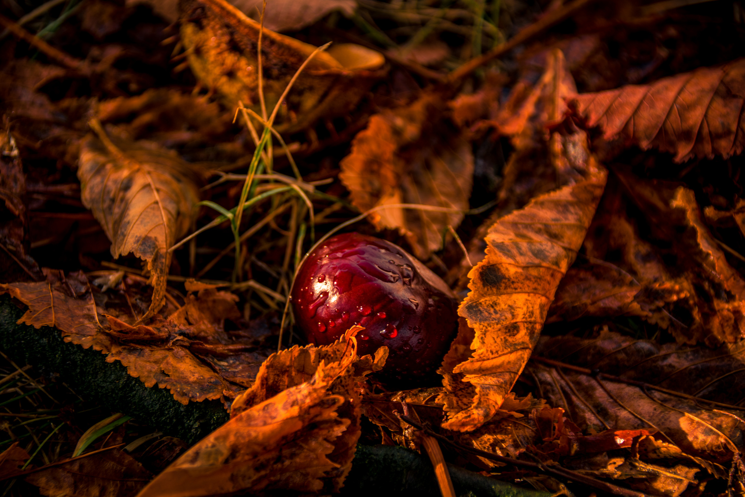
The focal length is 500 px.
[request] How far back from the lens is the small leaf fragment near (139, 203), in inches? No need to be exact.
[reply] 4in
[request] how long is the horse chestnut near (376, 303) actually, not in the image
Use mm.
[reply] 33mm
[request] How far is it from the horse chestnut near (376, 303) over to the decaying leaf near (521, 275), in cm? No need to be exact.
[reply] 3cm
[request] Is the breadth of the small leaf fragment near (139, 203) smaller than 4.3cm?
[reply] Yes
